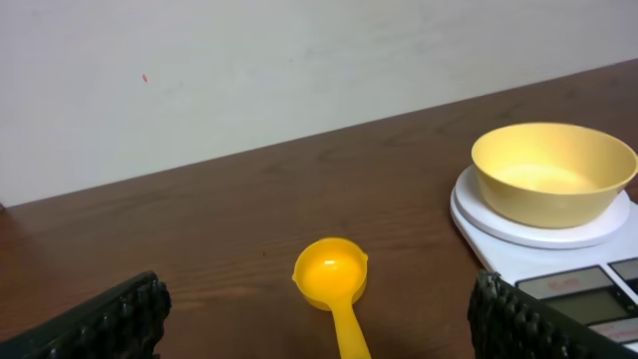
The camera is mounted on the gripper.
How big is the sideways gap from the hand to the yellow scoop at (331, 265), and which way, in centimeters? right by 1.0 cm
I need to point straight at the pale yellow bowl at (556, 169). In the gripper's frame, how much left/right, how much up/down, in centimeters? right by 23.0 cm; down by 5.6 cm
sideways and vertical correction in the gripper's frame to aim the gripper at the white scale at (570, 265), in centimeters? right by 19.5 cm; down by 9.8 cm
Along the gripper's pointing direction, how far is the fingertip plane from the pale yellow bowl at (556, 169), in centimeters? around 21.5 cm
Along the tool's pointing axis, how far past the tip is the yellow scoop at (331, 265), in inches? around 6.7 in
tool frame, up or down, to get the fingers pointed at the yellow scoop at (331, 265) down
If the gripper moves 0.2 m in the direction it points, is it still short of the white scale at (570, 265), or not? no
